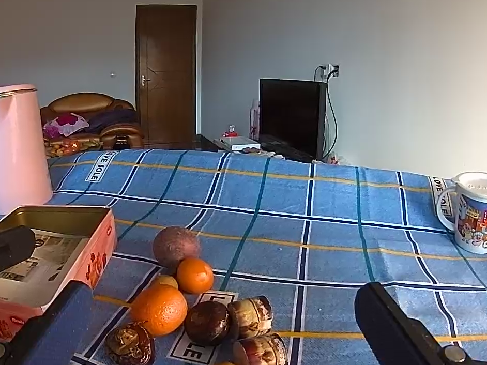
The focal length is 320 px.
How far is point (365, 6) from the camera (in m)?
1.337
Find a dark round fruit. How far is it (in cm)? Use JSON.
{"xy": [208, 322], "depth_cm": 23.3}
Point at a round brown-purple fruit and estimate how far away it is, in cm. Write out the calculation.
Position in the image: (176, 246)
Edges: (156, 261), (195, 233)
Size in pixels = √((195 - 156)² + (261 - 233)²) = 48 px
Real size ≈ 5.1 cm
Distance from the camera = focal length · real size / size in pixels = 320 · 5.1 / 48 = 34.0 cm
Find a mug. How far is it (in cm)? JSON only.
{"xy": [478, 211], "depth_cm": 32.5}
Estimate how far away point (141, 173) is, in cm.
55.7
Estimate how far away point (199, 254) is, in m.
0.337
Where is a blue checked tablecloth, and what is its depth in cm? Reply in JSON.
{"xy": [323, 209], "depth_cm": 46.6}
